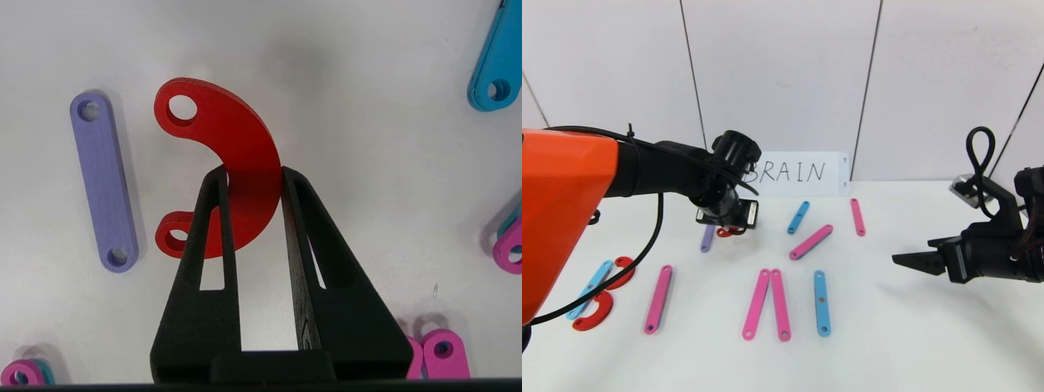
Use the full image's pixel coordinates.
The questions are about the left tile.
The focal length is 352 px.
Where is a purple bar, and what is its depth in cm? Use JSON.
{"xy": [103, 183], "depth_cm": 16.8}
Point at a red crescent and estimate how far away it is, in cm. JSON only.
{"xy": [234, 158], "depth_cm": 12.1}
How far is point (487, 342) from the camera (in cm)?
17.9
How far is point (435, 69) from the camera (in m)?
0.165
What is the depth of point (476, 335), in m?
0.179
